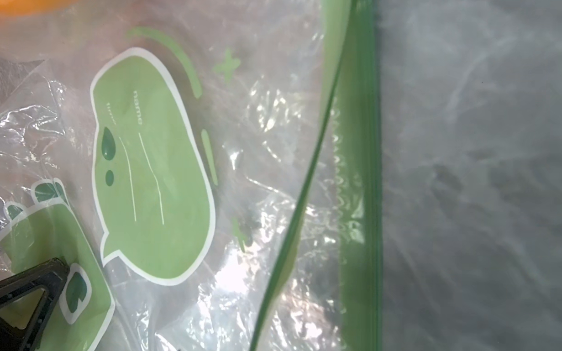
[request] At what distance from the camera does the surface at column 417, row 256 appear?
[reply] approx. 0.094 m
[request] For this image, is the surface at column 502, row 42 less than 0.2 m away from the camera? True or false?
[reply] true
